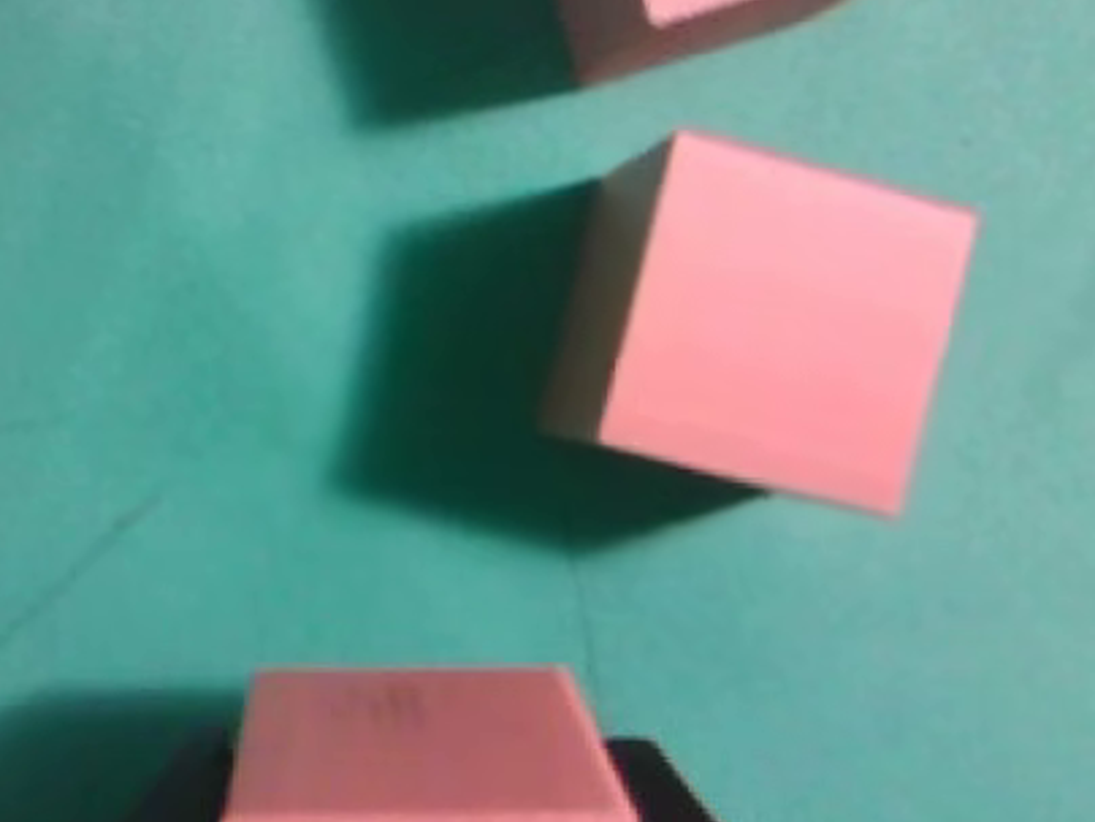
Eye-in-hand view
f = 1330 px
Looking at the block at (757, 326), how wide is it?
3.8 centimetres.
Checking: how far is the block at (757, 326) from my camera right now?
12.3 centimetres.
